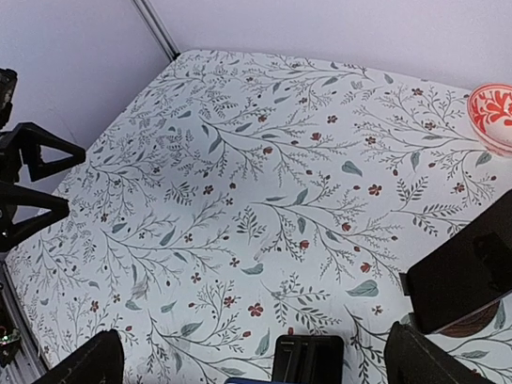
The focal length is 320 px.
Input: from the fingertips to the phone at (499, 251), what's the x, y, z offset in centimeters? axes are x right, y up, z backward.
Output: [19.1, 0.2, -9.8]
